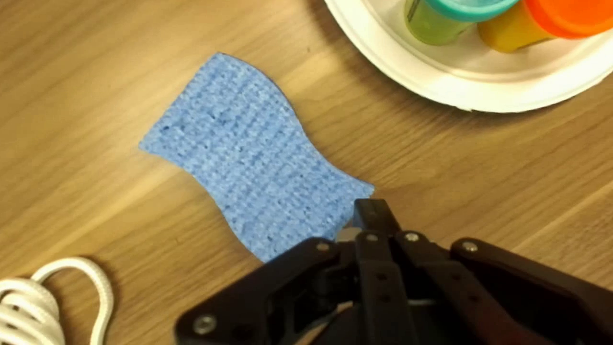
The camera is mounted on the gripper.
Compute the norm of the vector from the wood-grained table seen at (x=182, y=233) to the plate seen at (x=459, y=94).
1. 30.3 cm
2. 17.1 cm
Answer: 2.
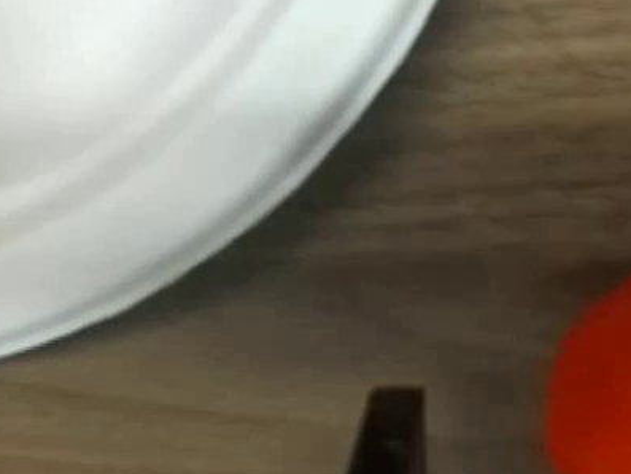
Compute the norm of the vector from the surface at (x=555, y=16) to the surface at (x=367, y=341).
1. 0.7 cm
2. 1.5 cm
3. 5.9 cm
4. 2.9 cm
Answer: 3.
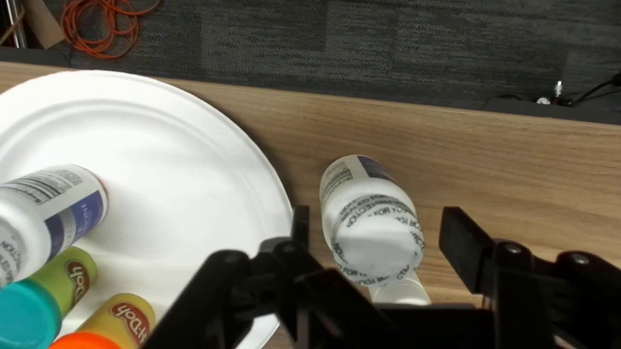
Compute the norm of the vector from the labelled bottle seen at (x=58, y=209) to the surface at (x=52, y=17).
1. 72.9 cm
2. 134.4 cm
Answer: 2.
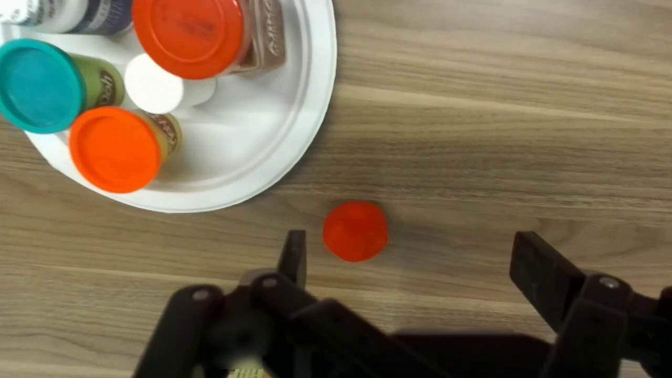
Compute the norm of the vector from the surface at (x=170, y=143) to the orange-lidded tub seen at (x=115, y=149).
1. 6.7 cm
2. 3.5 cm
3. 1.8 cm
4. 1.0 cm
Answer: 2.
